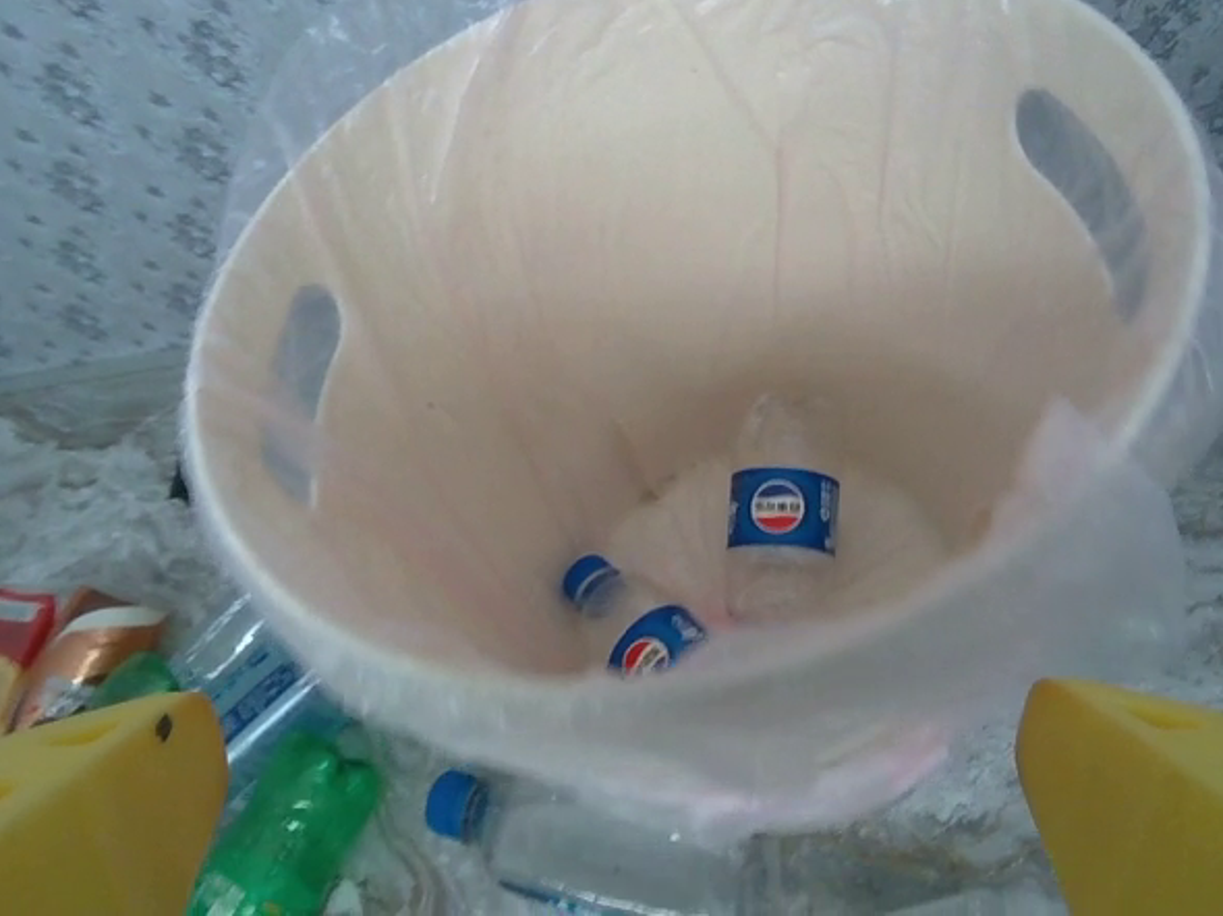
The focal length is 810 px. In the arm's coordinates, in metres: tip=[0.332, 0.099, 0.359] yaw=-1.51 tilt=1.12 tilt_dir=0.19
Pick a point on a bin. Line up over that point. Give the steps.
Bin: pixel (465, 231)
Where the gripper would land: below the image
Error right in the image ≈ -0.089 m
Error up in the image ≈ 0.238 m
Image right, in the arm's axes = (cos(yaw), sin(yaw)) = (cos(-1.51), sin(-1.51)) = (0.061, -0.998)
Image up, in the arm's axes = (-sin(yaw), cos(yaw)) = (0.998, 0.061)
Move = error right * image right + error up * image up = -0.089 * (0.061, -0.998) + 0.238 * (0.998, 0.061) = (0.232, 0.103) m
New position = tip + move = (0.332, 0.099) + (0.232, 0.103) = (0.564, 0.202) m
Length of the move = sqrt(0.232^2 + 0.103^2) = 0.254 m
Already lined up (within 0.02 m)? 0.254 >= 0.02, so no
